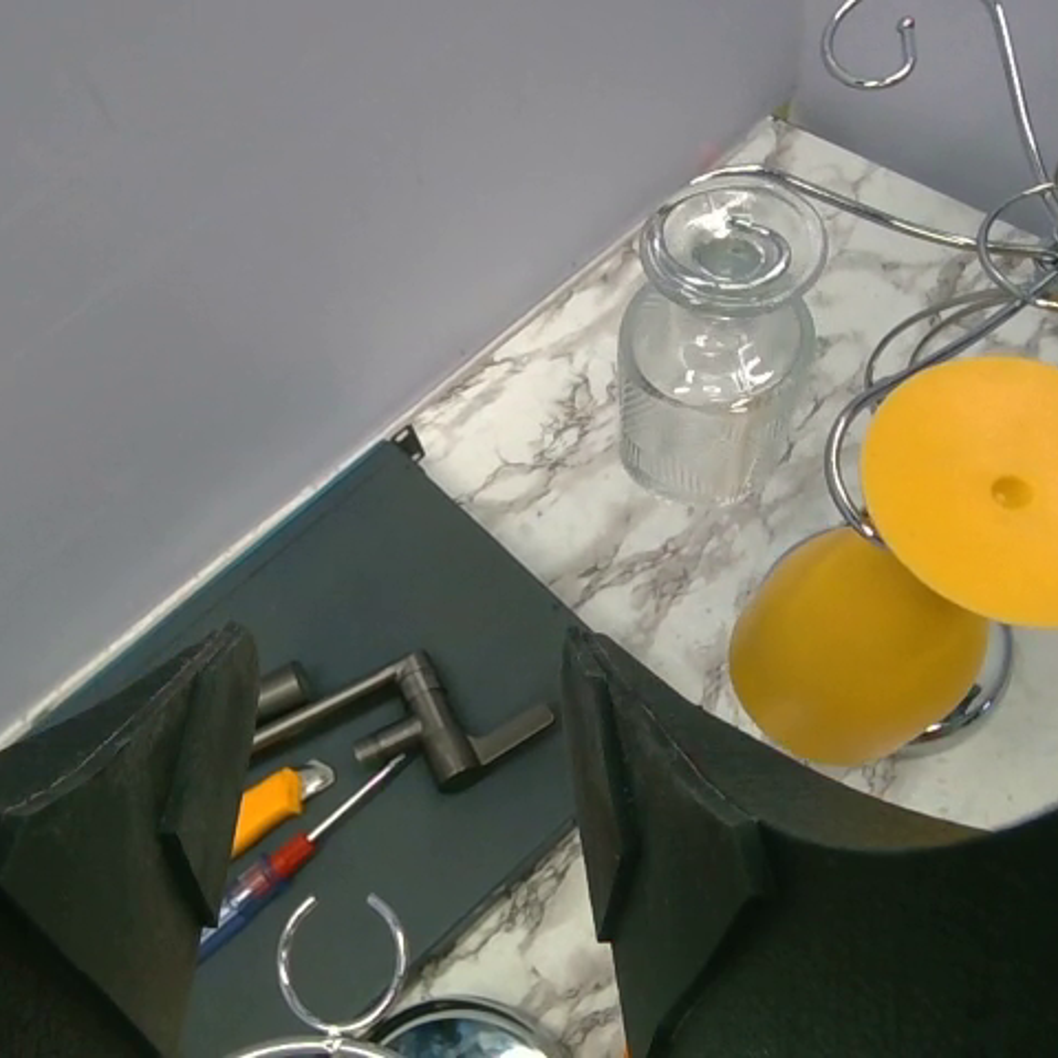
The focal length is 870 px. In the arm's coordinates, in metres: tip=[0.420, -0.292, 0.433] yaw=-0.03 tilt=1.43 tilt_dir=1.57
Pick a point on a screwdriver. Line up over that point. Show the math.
Screwdriver: at (265, 880)
Spot straight below the gripper: (586, 938)
Gap right in the picture: about -0.174 m
Gap up in the picture: about 0.028 m
Picture right, in the arm's axes = (cos(yaw), sin(yaw)) = (cos(-0.03), sin(-0.03)) = (1.000, -0.030)
Picture up, in the arm's axes = (-sin(yaw), cos(yaw)) = (0.030, 1.000)
Move = gap right * picture right + gap up * picture up = -0.174 * (1.000, -0.030) + 0.028 * (0.030, 1.000) = (-0.173, 0.033) m
New position = tip + move = (0.420, -0.292) + (-0.173, 0.033) = (0.247, -0.259) m
Distance to move = sqrt((-0.173)^2 + 0.033^2) = 0.176 m
Lined up to begin with (within 0.02 m)? 0.176 >= 0.02, so no
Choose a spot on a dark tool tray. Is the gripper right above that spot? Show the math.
Dark tool tray: at (382, 571)
Spot straight below the gripper: (586, 938)
Gap right in the picture: about -0.115 m
Gap up in the picture: about 0.225 m
Picture right, in the arm's axes = (cos(yaw), sin(yaw)) = (cos(-0.03), sin(-0.03)) = (1.000, -0.030)
Picture up, in the arm's axes = (-sin(yaw), cos(yaw)) = (0.030, 1.000)
Move = gap right * picture right + gap up * picture up = -0.115 * (1.000, -0.030) + 0.225 * (0.030, 1.000) = (-0.108, 0.228) m
New position = tip + move = (0.420, -0.292) + (-0.108, 0.228) = (0.312, -0.064) m
Distance to move = sqrt((-0.108)^2 + 0.228^2) = 0.252 m
Lined up (within 0.02 m)? 0.252 >= 0.02, so no
